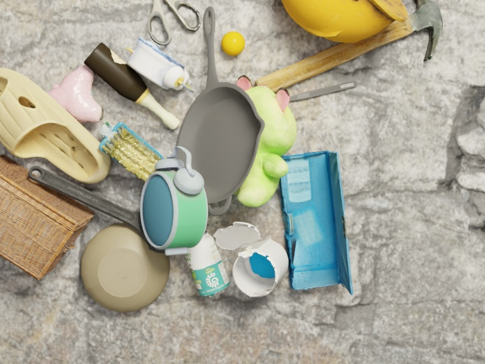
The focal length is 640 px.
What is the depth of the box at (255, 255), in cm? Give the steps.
Edges: (235, 222), (269, 294)
True size parallel to the image plane ≈ 12.7 cm
Size in pixels = √((269 − 235)² + (294 − 222)²) = 80 px
Distance = focal length × true size ÷ size in pixels = 640 × 12.7 ÷ 80 = 101.6 cm
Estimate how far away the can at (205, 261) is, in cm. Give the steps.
Edges: (203, 235), (223, 290)
True size parallel to the image plane ≈ 9.8 cm
Size in pixels = √((223 − 203)² + (290 − 235)²) = 59 px
Distance = focal length × true size ÷ size in pixels = 640 × 9.8 ÷ 59 = 106.3 cm
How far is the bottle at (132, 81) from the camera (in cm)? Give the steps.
Edges: (92, 51), (177, 128)
True size parallel to the image plane ≈ 18.9 cm
Size in pixels = √((177 − 92)² + (128 − 51)²) = 115 px
Distance = focal length × true size ÷ size in pixels = 640 × 18.9 ÷ 115 = 105.2 cm
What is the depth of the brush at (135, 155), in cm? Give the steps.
Edges: (101, 128), (154, 169)
True size parallel to the image plane ≈ 11.1 cm
Size in pixels = √((154 − 101)² + (169 − 128)²) = 67 px
Distance = focal length × true size ÷ size in pixels = 640 × 11.1 ÷ 67 = 106.0 cm
